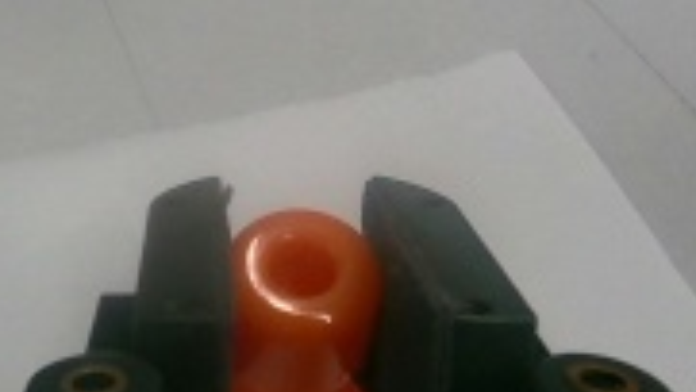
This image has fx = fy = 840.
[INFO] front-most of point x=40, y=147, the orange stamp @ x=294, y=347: orange stamp @ x=294, y=347
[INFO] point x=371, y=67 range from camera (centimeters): 16.1
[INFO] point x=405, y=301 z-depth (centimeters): 8.2
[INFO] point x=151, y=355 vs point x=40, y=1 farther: point x=40, y=1
